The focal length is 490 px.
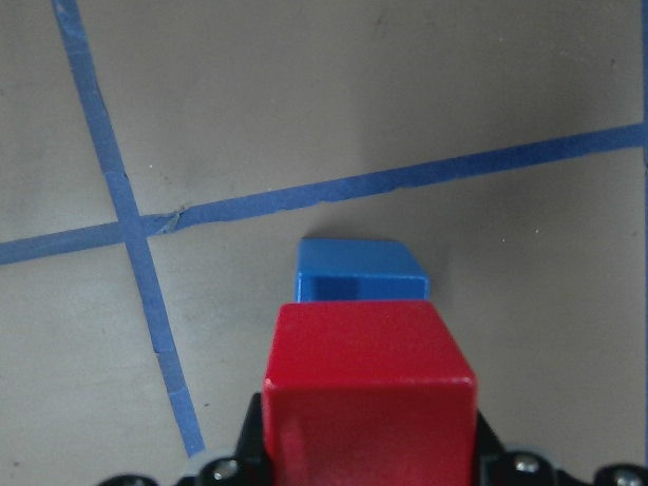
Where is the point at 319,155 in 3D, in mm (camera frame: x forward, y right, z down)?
(218, -2, -39)

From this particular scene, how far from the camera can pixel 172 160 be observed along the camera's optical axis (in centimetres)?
21.7

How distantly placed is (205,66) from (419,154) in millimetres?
100

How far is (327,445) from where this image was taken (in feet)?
0.383

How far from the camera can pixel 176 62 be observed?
0.676ft

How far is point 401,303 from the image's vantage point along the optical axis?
15.8 centimetres

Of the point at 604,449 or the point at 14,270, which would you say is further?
the point at 604,449

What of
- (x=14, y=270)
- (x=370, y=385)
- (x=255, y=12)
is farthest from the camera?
(x=14, y=270)

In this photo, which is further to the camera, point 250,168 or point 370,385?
point 250,168

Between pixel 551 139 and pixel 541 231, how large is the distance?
42mm

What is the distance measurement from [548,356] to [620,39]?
15.0 centimetres

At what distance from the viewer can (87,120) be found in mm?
211

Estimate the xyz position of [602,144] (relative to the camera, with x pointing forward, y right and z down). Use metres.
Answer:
(0.219, 0.125, -0.044)

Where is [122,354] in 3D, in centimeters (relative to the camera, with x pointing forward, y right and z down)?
(24.0, -9.8, 5.5)

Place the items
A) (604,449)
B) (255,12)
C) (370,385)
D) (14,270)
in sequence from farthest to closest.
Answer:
(604,449), (14,270), (255,12), (370,385)

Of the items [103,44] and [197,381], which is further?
[197,381]

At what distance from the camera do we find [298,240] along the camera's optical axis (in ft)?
0.746

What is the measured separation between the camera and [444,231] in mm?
228

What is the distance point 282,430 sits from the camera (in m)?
0.115

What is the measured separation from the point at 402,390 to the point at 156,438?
0.186 metres

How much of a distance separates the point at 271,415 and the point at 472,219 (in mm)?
148

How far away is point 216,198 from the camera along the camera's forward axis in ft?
0.726

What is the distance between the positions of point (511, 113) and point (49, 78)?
0.199 meters
